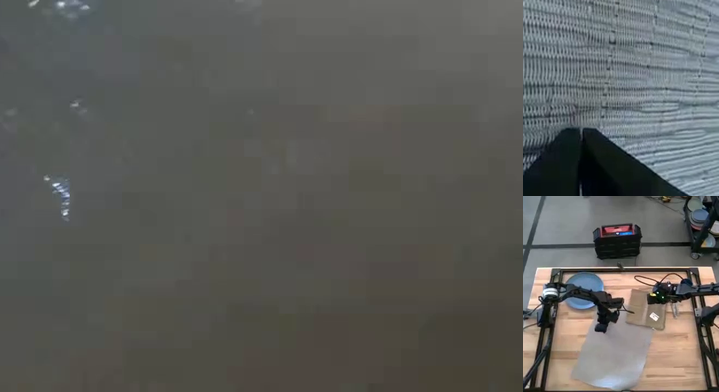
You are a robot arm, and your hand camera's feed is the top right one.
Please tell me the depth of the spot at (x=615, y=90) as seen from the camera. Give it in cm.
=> Approx. 11.3 cm.
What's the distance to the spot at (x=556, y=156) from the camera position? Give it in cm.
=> Approx. 8.4 cm.
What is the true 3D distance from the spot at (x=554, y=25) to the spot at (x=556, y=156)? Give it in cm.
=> Approx. 3.3 cm.
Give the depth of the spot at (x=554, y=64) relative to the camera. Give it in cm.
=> Approx. 9.4 cm.
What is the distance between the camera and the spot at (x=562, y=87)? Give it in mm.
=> Approx. 98 mm.
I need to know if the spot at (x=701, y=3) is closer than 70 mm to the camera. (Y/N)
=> N.
